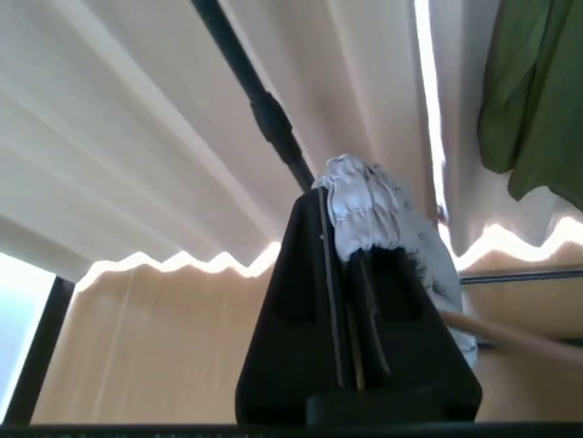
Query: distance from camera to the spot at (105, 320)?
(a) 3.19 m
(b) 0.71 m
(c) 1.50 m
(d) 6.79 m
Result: (c) 1.50 m
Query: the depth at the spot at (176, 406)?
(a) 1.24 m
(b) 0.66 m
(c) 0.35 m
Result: (a) 1.24 m
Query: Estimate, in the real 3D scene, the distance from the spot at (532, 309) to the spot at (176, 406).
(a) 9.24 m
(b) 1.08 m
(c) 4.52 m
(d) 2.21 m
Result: (b) 1.08 m
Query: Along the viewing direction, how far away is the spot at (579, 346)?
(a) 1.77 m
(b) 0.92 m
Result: (b) 0.92 m
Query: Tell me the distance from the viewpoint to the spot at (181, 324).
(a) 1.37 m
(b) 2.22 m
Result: (a) 1.37 m
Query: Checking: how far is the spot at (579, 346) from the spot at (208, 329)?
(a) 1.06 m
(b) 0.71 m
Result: (a) 1.06 m
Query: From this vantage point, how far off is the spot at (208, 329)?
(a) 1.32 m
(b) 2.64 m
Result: (a) 1.32 m
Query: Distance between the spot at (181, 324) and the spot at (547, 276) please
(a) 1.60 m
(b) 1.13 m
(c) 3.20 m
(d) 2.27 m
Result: (b) 1.13 m
